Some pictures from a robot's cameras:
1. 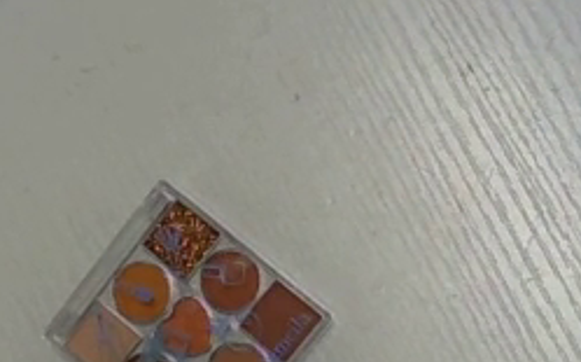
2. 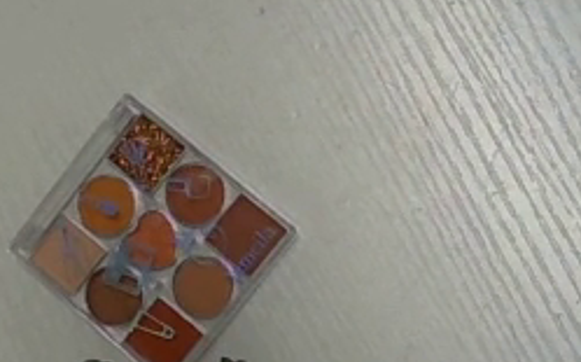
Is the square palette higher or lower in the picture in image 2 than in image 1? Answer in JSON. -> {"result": "higher"}
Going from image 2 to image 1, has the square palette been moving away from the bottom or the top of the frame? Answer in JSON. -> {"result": "the top"}
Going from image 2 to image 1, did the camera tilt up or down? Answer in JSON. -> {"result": "up"}
